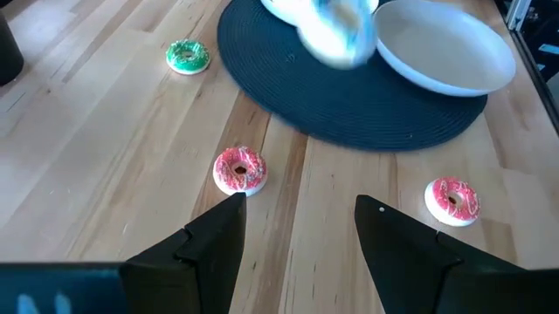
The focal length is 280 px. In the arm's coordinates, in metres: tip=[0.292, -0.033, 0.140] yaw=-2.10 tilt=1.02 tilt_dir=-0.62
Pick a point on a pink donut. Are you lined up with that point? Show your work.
Pink donut: pixel (239, 170)
Where the gripper would land if it went straight down: (269, 293)
Gap right in the picture: about -0.032 m
Gap up in the picture: about 0.101 m
Picture right, in the arm's axes = (cos(yaw), sin(yaw)) = (cos(-2.10), sin(-2.10)) = (-0.505, -0.863)
Picture up, in the arm's axes = (-sin(yaw), cos(yaw)) = (0.863, -0.505)
Move = gap right * picture right + gap up * picture up = -0.032 * (-0.505, -0.863) + 0.101 * (0.863, -0.505) = (0.103, -0.023) m
Goal = tip + move = (0.292, -0.033) + (0.103, -0.023) = (0.395, -0.056) m
Distance to move = sqrt(0.103^2 + (-0.023)^2) = 0.106 m
Lined up (within 0.02 m)? 0.106 >= 0.02, so no
